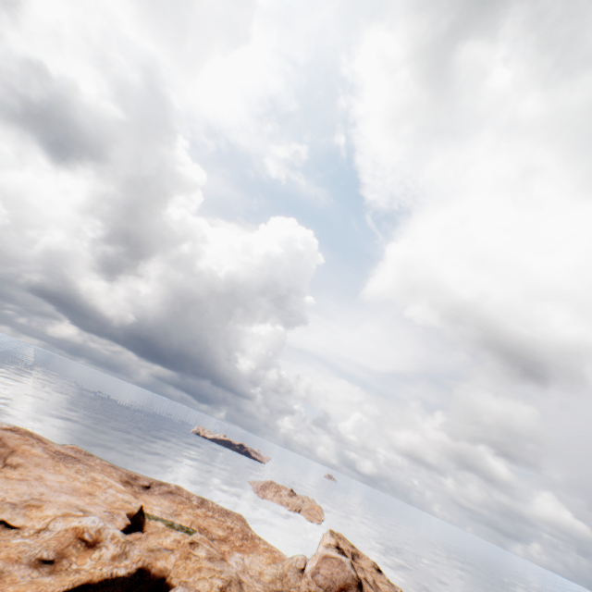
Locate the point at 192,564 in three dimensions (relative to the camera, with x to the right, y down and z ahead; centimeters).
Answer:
(-765, 1994, 2197)

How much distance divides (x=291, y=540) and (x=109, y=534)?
6515 cm

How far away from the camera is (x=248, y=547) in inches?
1587

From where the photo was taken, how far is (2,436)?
2697 cm

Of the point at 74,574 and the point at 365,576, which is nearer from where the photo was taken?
the point at 74,574

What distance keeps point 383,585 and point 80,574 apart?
4728 cm

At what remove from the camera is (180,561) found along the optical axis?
21.8m

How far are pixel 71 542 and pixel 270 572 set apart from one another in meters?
26.7

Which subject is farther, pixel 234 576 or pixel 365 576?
pixel 365 576

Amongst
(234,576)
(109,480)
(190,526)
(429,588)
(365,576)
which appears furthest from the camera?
(429,588)

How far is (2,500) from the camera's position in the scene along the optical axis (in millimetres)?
20312

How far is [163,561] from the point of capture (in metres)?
20.8

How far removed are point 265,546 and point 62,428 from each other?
6618cm

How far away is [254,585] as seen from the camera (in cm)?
3042

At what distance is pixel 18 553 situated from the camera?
16594 millimetres

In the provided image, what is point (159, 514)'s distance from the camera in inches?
1403

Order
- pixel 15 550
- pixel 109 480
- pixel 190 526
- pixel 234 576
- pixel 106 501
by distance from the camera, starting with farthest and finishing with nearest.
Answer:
pixel 190 526, pixel 109 480, pixel 106 501, pixel 234 576, pixel 15 550

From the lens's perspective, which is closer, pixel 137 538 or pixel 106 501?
pixel 137 538

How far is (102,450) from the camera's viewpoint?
7431cm

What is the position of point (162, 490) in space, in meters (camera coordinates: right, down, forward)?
(-18.68, 27.22, 41.38)

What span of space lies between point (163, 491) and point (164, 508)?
12.9 ft

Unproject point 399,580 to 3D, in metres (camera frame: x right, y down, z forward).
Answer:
(26.09, 71.95, 74.88)

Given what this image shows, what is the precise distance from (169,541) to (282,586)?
64.7 feet
